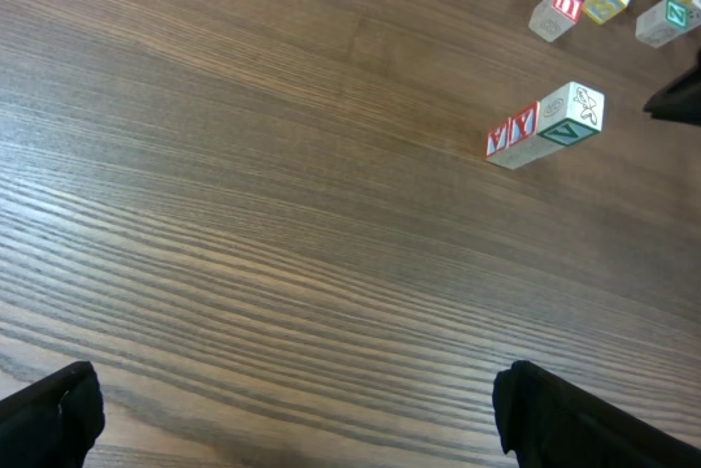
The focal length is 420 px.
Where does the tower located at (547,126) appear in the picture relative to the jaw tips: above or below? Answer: above
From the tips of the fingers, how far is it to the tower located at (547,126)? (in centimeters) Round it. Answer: 30 cm
